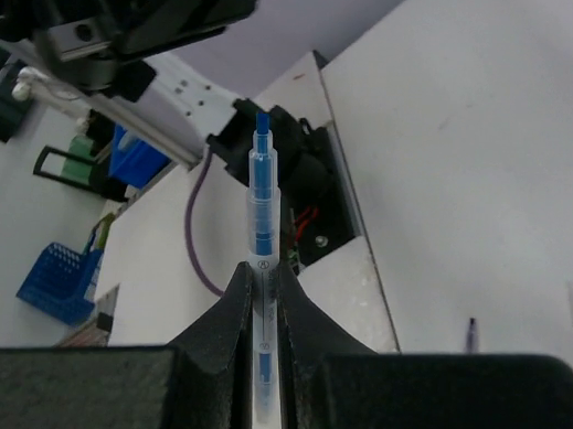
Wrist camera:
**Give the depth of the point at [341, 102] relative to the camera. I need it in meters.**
0.608

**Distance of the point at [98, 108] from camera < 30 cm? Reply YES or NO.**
NO.

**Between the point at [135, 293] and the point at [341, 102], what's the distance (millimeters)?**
476

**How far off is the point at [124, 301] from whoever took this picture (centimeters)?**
76.7

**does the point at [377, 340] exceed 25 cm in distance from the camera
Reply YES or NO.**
YES.

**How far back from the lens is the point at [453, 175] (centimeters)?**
42.2

